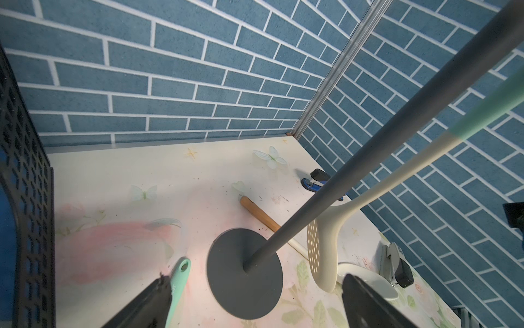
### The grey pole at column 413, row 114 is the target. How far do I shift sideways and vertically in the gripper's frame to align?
Right by 10.3 cm, up by 6.7 cm

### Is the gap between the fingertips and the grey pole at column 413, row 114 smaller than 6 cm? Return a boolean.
False

